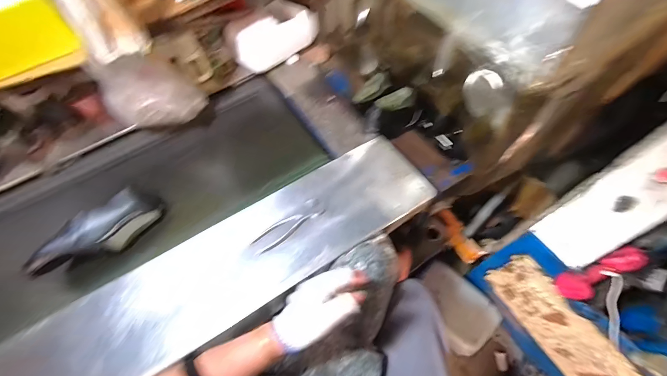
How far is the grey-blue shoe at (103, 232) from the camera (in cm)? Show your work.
Edge pixels: (24, 272), (161, 198)
Real span parallel to the image plane ≈ 37.1 cm
Apparent span = √((161 − 24)² + (272 − 198)²) = 156 px
Focal length ≈ 290 px
Distance = focal length × real span ÷ apparent span = 290 × 37.1 ÷ 156 = 69.0 cm
